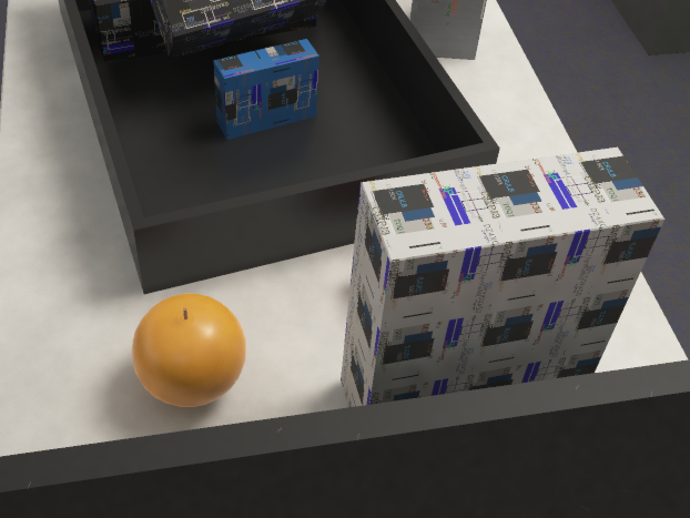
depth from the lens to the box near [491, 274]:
52.9 centimeters
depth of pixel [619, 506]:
62.7 centimeters
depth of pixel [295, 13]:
86.4 centimeters
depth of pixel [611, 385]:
52.1 centimeters
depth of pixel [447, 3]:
90.5 centimeters
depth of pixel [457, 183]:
53.8 centimeters
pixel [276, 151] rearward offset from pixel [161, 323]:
21.7 centimeters
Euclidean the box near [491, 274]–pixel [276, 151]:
36.3 centimeters
